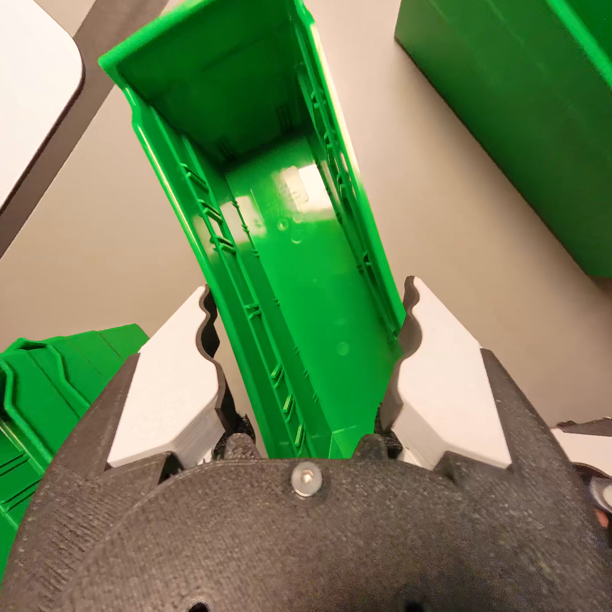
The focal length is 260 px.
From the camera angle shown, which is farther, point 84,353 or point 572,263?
point 572,263

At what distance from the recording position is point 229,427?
0.247 feet

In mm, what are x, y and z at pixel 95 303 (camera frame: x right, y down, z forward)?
(-211, -2, 258)

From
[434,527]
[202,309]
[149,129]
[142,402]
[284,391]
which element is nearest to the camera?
[434,527]

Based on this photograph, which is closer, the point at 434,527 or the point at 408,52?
the point at 434,527

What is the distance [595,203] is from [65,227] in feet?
1.41

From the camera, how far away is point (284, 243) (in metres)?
0.23

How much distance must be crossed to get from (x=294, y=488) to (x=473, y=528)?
1.25 inches

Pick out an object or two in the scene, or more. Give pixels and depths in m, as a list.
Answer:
- long narrow green bin [265,231]: 0.226 m
- white board [33,99]: 0.223 m

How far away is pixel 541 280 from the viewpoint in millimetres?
234

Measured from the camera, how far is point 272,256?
22.6 cm

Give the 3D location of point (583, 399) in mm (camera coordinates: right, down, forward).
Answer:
(273, 92, 252)

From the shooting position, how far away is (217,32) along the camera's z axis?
128mm

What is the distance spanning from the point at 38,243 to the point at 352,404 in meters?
0.34

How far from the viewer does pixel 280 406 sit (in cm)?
15.8

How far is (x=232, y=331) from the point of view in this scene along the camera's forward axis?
133 mm

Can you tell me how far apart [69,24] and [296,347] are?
1.088ft

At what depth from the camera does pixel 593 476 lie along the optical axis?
191mm
